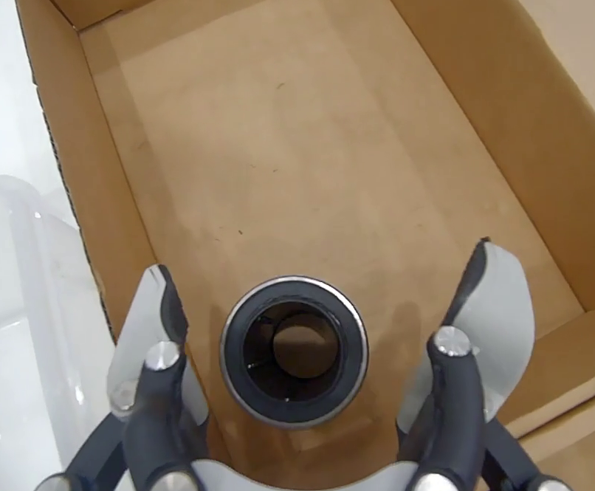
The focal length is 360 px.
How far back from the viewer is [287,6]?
236mm

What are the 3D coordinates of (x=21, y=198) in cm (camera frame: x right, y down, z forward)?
(-8.6, -1.5, 11.3)

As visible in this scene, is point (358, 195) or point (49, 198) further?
point (49, 198)

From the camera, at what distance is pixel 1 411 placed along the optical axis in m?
0.196

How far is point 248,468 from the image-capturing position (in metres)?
0.171

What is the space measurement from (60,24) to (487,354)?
29.0 centimetres

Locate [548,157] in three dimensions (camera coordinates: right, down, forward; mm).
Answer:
(122, -43, 161)

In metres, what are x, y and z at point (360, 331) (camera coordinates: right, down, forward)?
(0.021, 0.029, 0.118)

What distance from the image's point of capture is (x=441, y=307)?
181 millimetres

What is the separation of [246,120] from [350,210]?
0.280 feet

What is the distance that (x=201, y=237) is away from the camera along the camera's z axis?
204mm

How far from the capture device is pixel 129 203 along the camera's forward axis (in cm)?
20.2

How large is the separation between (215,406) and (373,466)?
0.085 meters

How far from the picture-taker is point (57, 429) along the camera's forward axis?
97 millimetres

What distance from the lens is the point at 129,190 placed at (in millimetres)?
211

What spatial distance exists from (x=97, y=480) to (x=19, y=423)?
166mm

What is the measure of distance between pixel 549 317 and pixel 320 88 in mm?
186

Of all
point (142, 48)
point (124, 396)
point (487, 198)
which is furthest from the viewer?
point (142, 48)

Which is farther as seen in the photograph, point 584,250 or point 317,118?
point 317,118

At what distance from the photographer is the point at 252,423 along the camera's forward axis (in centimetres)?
17.6

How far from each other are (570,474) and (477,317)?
0.149 meters

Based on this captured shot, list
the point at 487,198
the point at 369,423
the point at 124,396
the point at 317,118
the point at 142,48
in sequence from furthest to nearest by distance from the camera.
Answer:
the point at 142,48 > the point at 317,118 > the point at 487,198 > the point at 369,423 > the point at 124,396

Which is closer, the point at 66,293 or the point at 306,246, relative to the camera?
the point at 66,293
